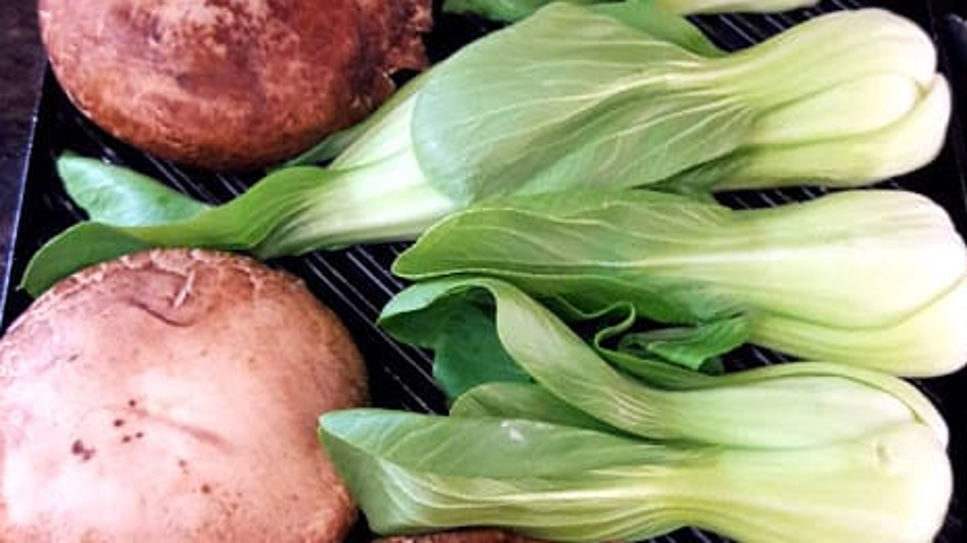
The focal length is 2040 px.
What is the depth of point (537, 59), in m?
0.52
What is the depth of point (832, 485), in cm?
51.0
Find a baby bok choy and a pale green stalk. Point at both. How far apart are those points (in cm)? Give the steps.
Baby bok choy: at (550, 134), depth ≈ 52.0 cm
Pale green stalk: at (645, 485), depth ≈ 50.6 cm
Offset across the image ≈ 9.1 cm
Depth offset = 52.0 - 50.6 = 1.4 cm
Total distance = sqrt(offset across the image^2 + depth offset^2) = sqrt(9.1^2 + 1.4^2) = 9.2 cm
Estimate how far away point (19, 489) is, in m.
0.50
